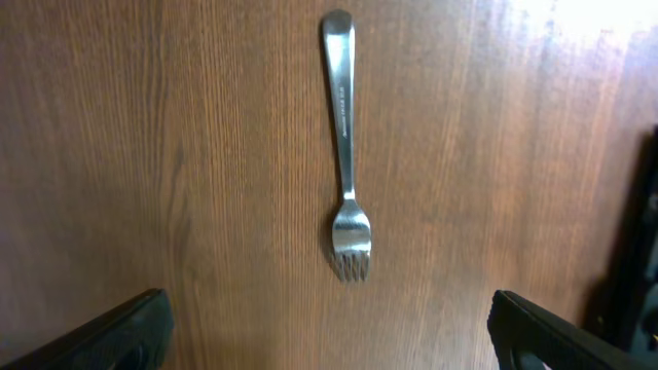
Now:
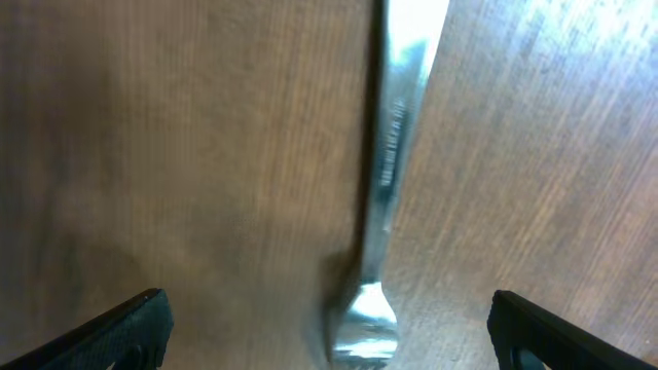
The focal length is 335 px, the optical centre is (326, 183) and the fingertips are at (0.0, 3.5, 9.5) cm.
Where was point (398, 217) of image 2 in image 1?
[359, 157]
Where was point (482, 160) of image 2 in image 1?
[400, 116]
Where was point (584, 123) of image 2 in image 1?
[453, 84]
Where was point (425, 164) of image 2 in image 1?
[367, 123]
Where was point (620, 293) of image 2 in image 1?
[524, 193]
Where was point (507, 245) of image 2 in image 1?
[432, 167]
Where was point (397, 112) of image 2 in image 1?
[342, 94]
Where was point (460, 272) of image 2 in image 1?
[407, 190]
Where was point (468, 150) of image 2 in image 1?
[389, 112]
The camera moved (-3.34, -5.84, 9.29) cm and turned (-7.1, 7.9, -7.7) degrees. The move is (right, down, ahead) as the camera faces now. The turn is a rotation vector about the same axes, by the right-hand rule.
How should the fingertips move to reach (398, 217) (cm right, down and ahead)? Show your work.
In image 1: (359, 157)
Lens distortion: small
Without the rotation = (359, 157) rotated by (7.1, -7.9, 7.7) degrees = (319, 117)
Parallax in y = 117 − 217 = -100 px
Pixels from centre = 117 − 183 = -66 px
Depth = (focal length × move down − pixels from centre × move ahead) / parallax = (335 × (-5.84) − (-66) × 9.29) / (-100) = (-1956.4 − (-613.14)) / (-100) = -1343.26 / (-100) = 13.4 cm
Right of the camera = (x − centre x) × depth / focal length = (398 − 326) × 13.4 / 335 = 2.9 cm
Down from the camera = (y − centre y) × depth / focal length = (217 − 183) × 13.4 / 335 = 1.4 cm
Offset = (right, down, depth) − fingertips = (2.9, 1.4, 13.4) − (0.0, 3.5, 9.5) = (2.9, -2.1, 3.9) cm
Between the fingers? no
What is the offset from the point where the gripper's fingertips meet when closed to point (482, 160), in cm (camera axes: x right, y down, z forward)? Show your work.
In image 1: (400, 116)
Lens distortion: small
Without the rotation = (400, 116) rotated by (7.1, -7.9, 7.7) degrees = (365, 81)
Parallax in x = 365 − 482 = -117 px
Pixels from centre = 365 − 326 = 39 px
Depth = (focal length × move right − pixels from centre × move ahead) / parallax = (335 × (-3.34) − 39 × 9.29) / (-117) = (-1118.9 − 362.31) / (-117) = -1481.21 / (-117) = 12.7 cm
Right of the camera = (x − centre x) × depth / focal length = (482 − 326) × 12.7 / 335 = 5.9 cm
Down from the camera = (y − centre y) × depth / focal length = (160 − 183) × 12.7 / 335 = -0.9 cm
Offset = (right, down, depth) − fingertips = (5.9, -0.9, 12.7) − (0.0, 3.5, 9.5) = (5.9, -4.4, 3.2) cm
Between the fingers? no
